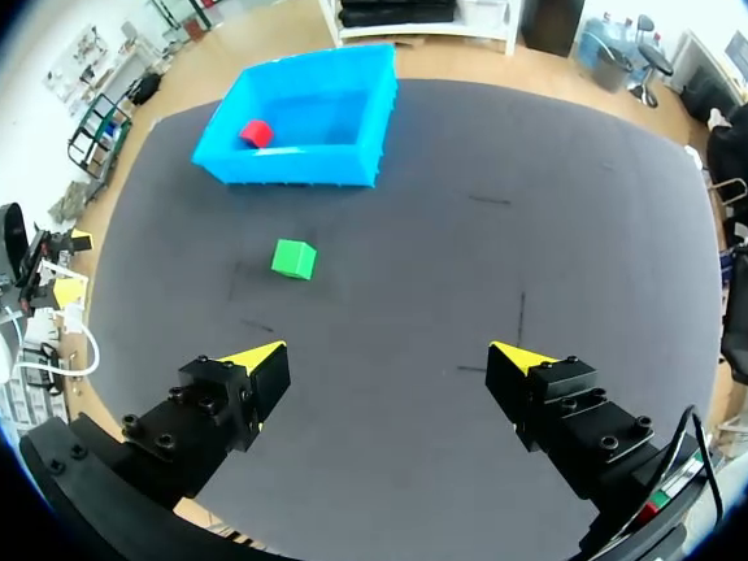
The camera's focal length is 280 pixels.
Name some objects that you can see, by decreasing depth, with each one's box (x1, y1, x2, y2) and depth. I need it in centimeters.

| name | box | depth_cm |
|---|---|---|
| white shelf | [339, 18, 508, 40] | 118.7 |
| blue plastic bin | [192, 44, 397, 187] | 32.5 |
| red cube | [240, 119, 274, 148] | 29.9 |
| green cube | [271, 239, 317, 280] | 24.2 |

